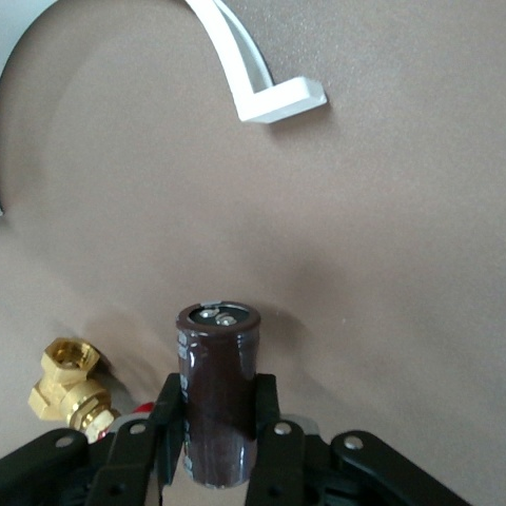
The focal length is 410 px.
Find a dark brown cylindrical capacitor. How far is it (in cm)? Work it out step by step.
Location: (217, 331)
Endpoints: (182, 394), (254, 394)
Size in the image = 254 - 182 = 72 px
Real size ~ 2.5 cm
Depth = focal length * real size / size in the image = 410 * 2.5 / 72 = 14.2 cm
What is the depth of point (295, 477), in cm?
9.0
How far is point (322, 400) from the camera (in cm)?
17.6
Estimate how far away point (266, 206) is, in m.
0.168
